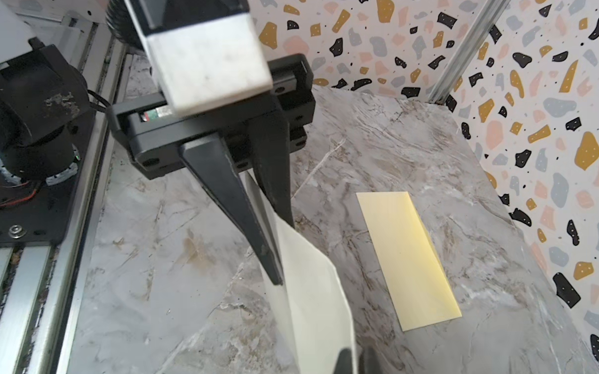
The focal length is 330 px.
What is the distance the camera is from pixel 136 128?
17.0 cm

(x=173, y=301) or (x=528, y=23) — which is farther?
(x=528, y=23)

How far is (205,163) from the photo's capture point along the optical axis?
170mm

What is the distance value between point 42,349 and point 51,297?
0.047 m

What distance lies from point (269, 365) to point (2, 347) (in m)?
0.238

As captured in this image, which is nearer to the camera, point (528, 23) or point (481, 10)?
point (528, 23)

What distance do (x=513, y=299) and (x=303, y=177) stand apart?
0.403m

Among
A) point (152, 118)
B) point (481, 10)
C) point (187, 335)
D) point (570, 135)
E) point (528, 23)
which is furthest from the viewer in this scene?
point (481, 10)

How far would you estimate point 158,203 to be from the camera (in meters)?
0.474

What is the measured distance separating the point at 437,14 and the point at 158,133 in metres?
0.745

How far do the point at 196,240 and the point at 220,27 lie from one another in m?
0.384

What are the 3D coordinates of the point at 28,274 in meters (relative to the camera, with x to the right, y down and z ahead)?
(-0.267, 0.081, 0.395)

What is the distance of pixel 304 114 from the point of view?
212mm

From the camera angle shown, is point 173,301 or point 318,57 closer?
point 173,301

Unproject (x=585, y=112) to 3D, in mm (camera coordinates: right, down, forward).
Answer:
(516, -127, 519)

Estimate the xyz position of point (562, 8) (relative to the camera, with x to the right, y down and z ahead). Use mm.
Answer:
(507, -324, 556)

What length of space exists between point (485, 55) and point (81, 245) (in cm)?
83.3

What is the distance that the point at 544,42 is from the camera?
1.938 ft

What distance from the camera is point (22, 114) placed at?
35.2 centimetres

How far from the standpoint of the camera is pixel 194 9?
9.9cm

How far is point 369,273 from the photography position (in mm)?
483

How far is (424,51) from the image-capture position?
0.778 meters

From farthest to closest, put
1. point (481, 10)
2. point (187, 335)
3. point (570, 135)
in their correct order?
point (481, 10) → point (570, 135) → point (187, 335)
